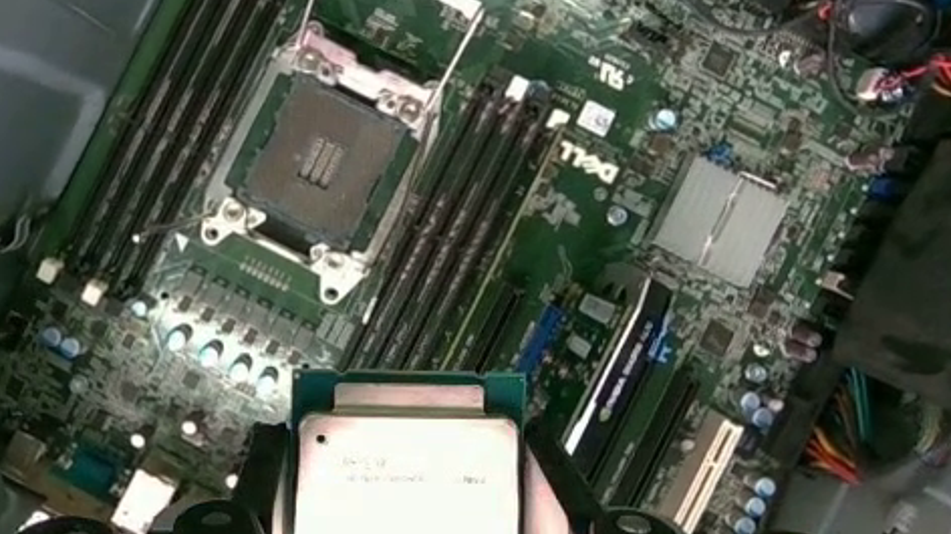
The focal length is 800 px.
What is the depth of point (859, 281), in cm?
32.5
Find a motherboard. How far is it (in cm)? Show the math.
Pixel: (424, 129)
Edges: (108, 108), (777, 432)
Span in the image = sqrt((777 - 108)^2 + (432 - 108)^2) = 743 px
True span ≈ 31.2 cm
Distance from the camera = focal length * true span / span in the image = 800 * 31.2 / 743 = 33.6 cm
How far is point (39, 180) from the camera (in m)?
0.322
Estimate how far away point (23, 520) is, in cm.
28.8
